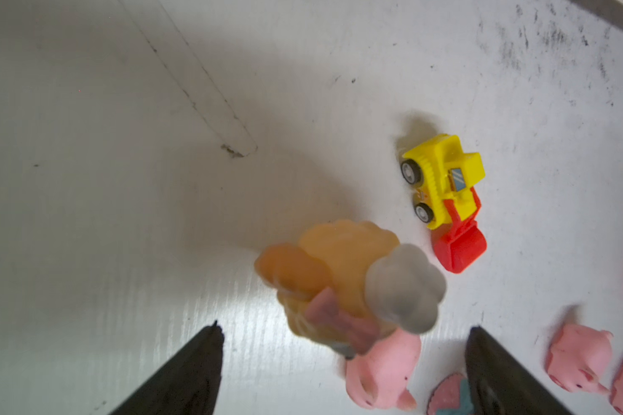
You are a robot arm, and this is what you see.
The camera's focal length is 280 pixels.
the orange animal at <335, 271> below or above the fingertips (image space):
above
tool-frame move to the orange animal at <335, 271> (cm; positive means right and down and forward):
[-0.3, -2.6, 0.4]
